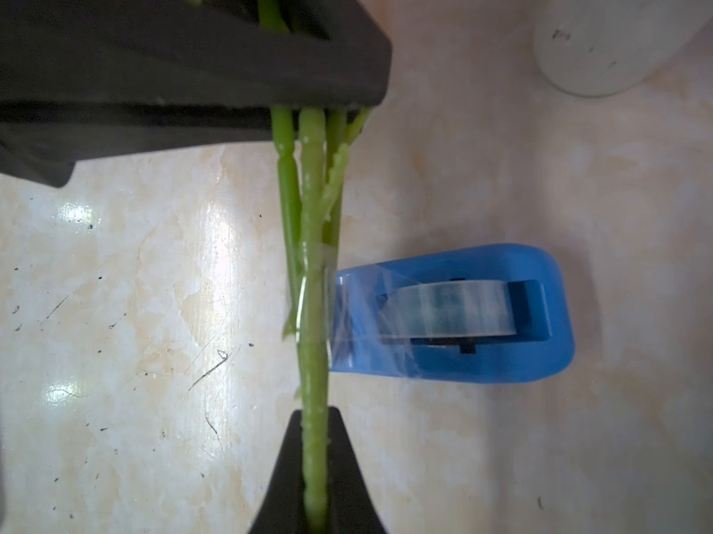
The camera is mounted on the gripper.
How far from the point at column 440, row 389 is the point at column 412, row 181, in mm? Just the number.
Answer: 113
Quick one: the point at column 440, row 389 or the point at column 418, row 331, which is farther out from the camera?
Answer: point at column 440, row 389
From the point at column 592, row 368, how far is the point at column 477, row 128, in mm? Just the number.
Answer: 134
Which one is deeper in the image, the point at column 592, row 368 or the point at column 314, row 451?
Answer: point at column 592, row 368
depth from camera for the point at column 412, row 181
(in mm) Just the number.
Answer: 187
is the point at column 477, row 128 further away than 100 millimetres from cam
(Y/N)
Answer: Y
